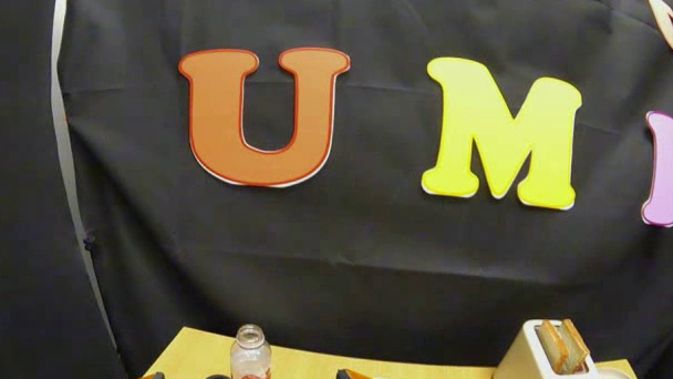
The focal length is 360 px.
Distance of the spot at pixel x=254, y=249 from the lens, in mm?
666 millimetres
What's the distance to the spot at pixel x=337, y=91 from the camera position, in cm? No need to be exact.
62 centimetres
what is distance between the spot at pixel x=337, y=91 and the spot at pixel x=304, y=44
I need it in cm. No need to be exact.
12 centimetres
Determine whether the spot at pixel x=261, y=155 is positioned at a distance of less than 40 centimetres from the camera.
no
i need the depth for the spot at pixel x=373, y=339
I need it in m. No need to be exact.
0.68 metres
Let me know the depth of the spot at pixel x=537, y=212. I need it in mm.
636 millimetres
